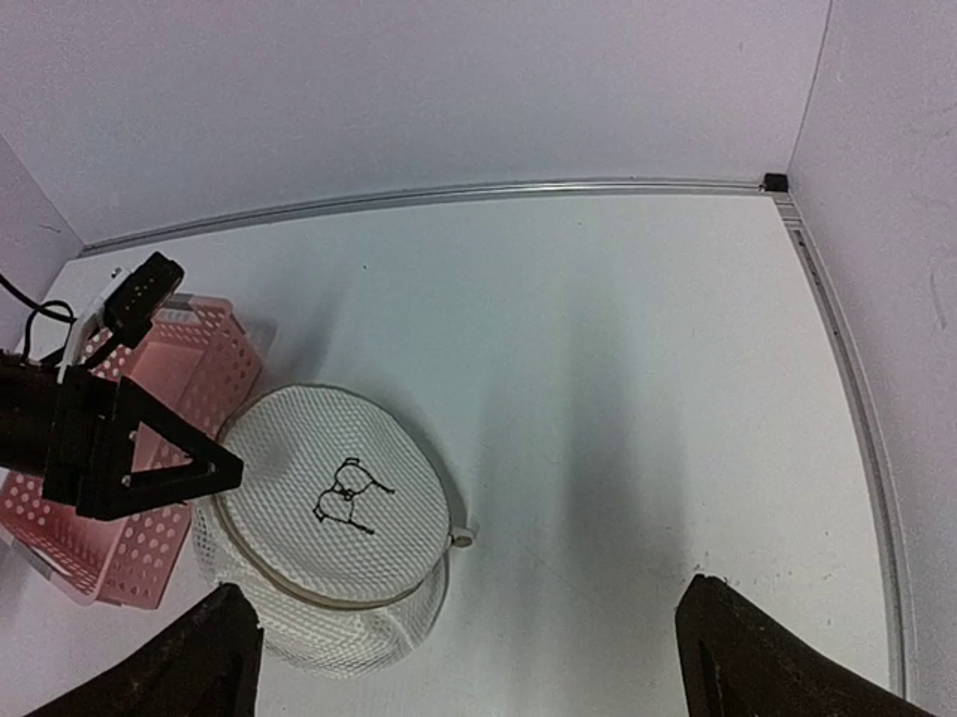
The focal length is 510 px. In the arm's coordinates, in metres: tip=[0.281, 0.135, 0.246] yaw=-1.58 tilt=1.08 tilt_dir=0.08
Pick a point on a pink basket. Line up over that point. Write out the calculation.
Pink basket: pixel (202, 366)
Going straight down, the gripper lands at: (537, 658)
Error right in the image: about -0.255 m
Error up in the image: about 0.214 m
Image right, in the arm's axes = (cos(yaw), sin(yaw)) = (cos(-1.58), sin(-1.58)) = (-0.009, -1.000)
Image up, in the arm's axes = (-sin(yaw), cos(yaw)) = (1.000, -0.009)
Move = error right * image right + error up * image up = -0.255 * (-0.009, -1.000) + 0.214 * (1.000, -0.009) = (0.216, 0.253) m
Target = tip + move = (0.281, 0.135) + (0.216, 0.253) = (0.497, 0.388) m
Distance to move = sqrt(0.216^2 + 0.253^2) = 0.333 m
Already lined up (within 0.02 m)? 0.333 >= 0.02, so no
